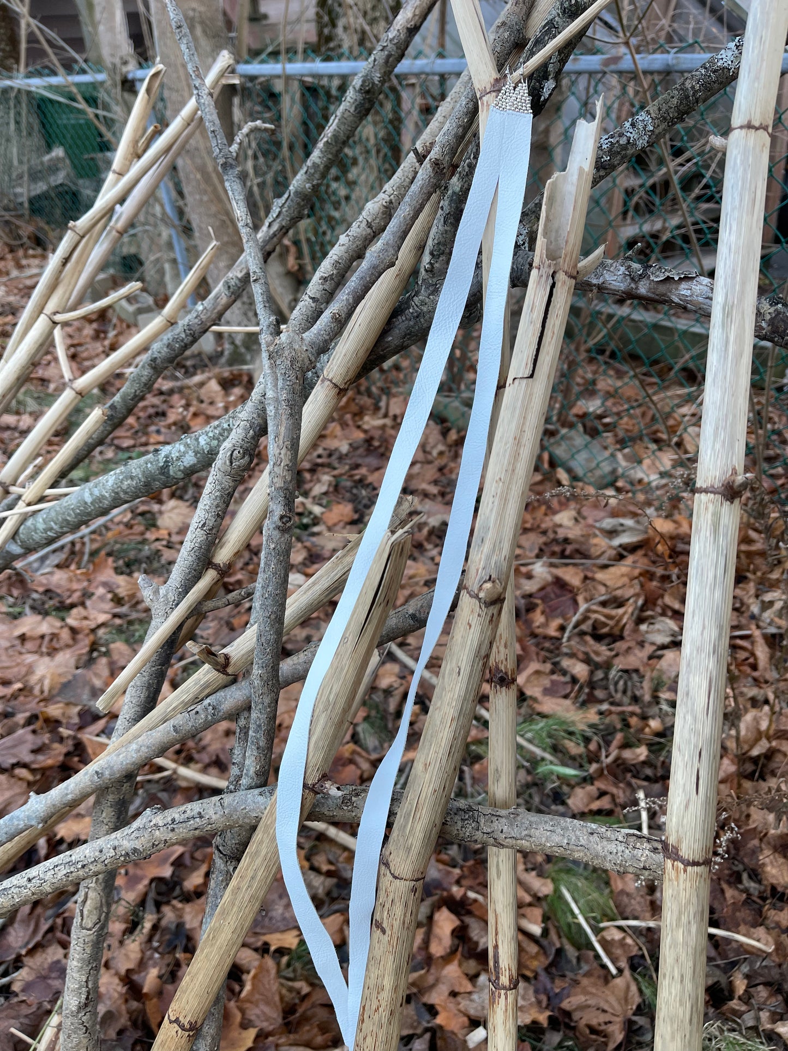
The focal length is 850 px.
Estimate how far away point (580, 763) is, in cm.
106.7
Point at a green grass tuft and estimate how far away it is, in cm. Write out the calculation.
Position in the image: (583, 896)
Edges: (572, 862), (587, 948)
Size in the image = sqrt((587 - 572)^2 + (948 - 862)^2) = 87 px
Actual size: about 9.5 cm
Depth = focal length * actual size / size in the image = 850 * 9.5 / 87 = 92.8 cm
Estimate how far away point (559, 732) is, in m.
1.10
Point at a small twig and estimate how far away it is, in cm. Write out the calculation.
Position in the image: (710, 930)
Edges: (599, 924), (773, 947)
Size in the image = sqrt((773 - 599)^2 + (947 - 924)^2) = 176 px
Actual size: about 18.0 cm
Depth = focal length * actual size / size in the image = 850 * 18.0 / 176 = 86.9 cm
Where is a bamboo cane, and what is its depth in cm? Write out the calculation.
Position in the image: (503, 640)
Edges: (474, 0), (503, 1045)
Size in the image = sqrt((503 - 474)^2 + (1045 - 0)^2) = 1045 px
Actual size: about 71.7 cm
Depth = focal length * actual size / size in the image = 850 * 71.7 / 1045 = 58.3 cm
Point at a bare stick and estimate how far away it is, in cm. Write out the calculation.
Position in the image: (308, 434)
Edges: (106, 707), (434, 203)
Size in the image = sqrt((434 - 106)^2 + (707 - 203)^2) = 601 px
Actual size: about 41.9 cm
Depth = focal length * actual size / size in the image = 850 * 41.9 / 601 = 59.3 cm
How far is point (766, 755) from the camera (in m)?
1.04
